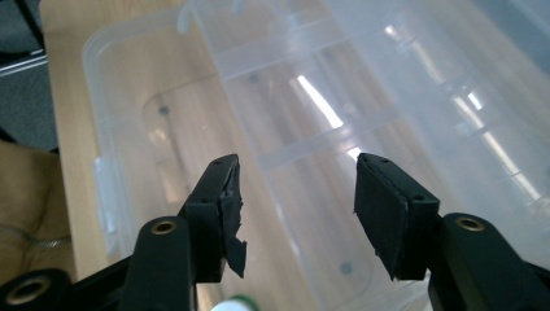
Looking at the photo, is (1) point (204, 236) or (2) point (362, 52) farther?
(2) point (362, 52)

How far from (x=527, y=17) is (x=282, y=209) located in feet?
1.447

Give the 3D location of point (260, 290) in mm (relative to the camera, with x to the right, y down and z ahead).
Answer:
(-14, 130, 270)

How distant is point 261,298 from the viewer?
0.267 m

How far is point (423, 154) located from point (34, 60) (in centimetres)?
145.1

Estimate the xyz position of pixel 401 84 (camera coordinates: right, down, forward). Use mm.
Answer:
(162, -90, 359)

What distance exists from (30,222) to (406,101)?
439 millimetres

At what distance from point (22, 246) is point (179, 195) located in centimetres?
15.3

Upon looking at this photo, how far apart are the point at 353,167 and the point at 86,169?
0.306 m

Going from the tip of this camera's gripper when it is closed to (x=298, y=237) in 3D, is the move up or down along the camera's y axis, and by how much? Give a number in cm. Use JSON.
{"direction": "down", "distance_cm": 7.8}

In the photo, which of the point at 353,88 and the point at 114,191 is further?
the point at 353,88

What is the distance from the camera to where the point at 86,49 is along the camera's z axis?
0.840 ft

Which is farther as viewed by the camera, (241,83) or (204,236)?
(241,83)

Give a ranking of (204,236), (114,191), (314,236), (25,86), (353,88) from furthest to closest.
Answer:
(25,86) > (353,88) > (314,236) > (114,191) > (204,236)

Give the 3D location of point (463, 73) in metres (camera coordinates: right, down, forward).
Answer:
(0.247, -0.108, 0.365)

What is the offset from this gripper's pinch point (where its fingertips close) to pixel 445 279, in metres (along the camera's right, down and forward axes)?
(0.026, 0.019, -0.055)

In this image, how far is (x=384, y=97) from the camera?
352mm

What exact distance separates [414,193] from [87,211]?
0.340 m

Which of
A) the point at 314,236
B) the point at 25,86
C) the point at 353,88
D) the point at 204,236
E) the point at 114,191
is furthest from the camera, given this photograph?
the point at 25,86

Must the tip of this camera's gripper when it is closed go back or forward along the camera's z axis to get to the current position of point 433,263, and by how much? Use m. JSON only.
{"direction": "back", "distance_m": 0.049}

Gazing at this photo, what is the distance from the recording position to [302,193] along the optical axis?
0.306m

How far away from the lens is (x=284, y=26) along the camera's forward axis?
403 millimetres

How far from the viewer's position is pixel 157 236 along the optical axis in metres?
0.059

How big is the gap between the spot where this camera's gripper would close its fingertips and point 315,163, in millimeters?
210

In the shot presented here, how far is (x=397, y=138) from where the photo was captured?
13.01 inches

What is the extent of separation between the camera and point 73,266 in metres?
0.298

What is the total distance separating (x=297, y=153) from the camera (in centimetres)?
32.4
